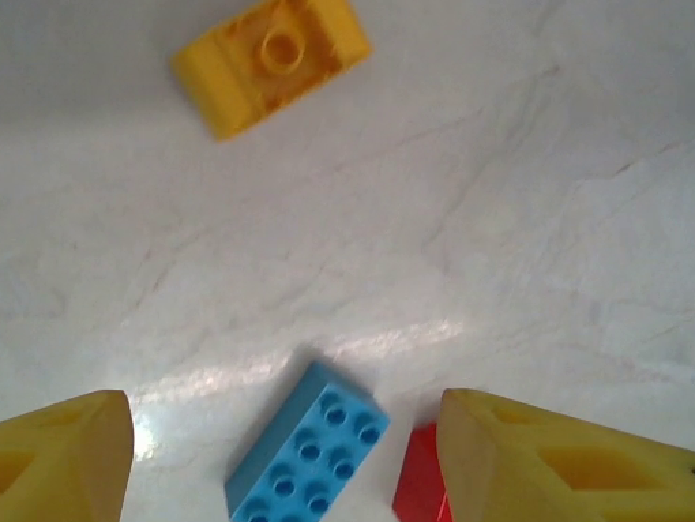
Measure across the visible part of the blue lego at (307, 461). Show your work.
True size ≈ 3.6 cm
Edges: (264, 431), (344, 487)
Apparent size = √((344 − 264)² + (487 − 431)²) = 98 px
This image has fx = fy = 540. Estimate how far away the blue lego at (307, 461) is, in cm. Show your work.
Distance from the camera = focal length × true size / apparent size = 540 × 3.6 / 98 = 19.8 cm
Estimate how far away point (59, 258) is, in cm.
18.5
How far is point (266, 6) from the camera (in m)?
0.163
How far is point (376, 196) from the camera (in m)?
0.204
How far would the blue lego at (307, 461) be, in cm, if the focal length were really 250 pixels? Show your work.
Distance from the camera = focal length × true size / apparent size = 250 × 3.6 / 98 = 9.2 cm
